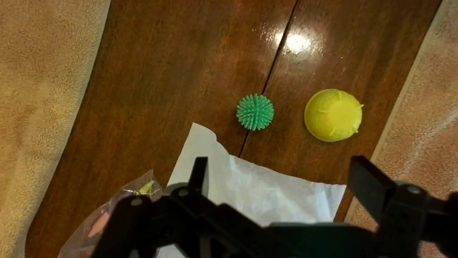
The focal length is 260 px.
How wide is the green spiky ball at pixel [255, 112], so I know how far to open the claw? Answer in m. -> Looks like 0.037m.
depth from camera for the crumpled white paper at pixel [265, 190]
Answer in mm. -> Approximately 269mm.
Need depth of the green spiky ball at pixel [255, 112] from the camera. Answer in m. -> It's 0.262m away.
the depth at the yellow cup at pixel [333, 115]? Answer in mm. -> Around 257mm.
